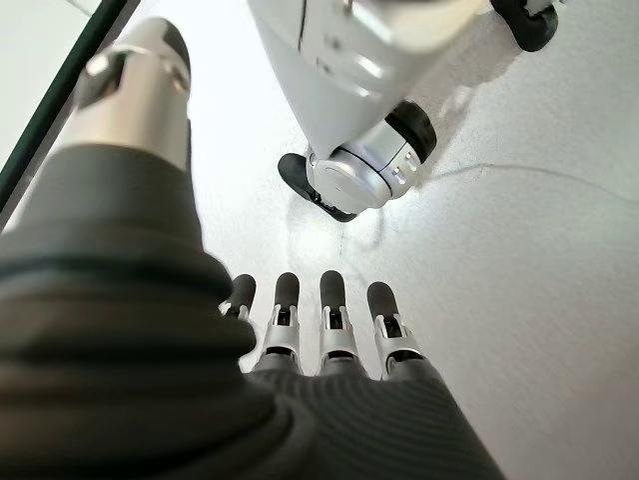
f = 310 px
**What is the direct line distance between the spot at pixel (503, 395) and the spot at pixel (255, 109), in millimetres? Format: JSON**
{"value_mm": 614}

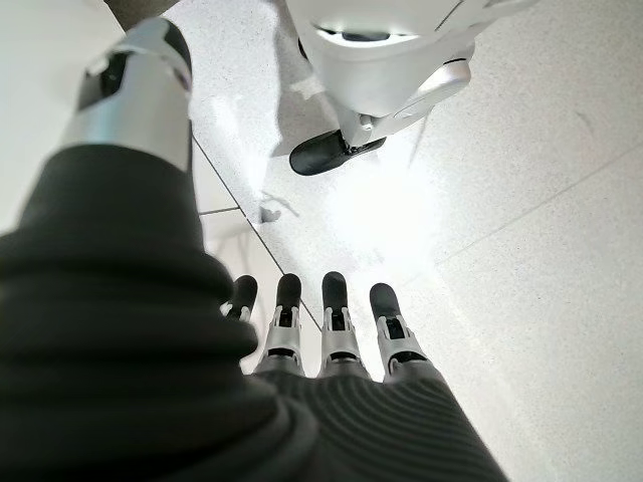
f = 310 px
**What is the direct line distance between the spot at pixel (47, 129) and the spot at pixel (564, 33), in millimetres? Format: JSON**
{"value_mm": 781}

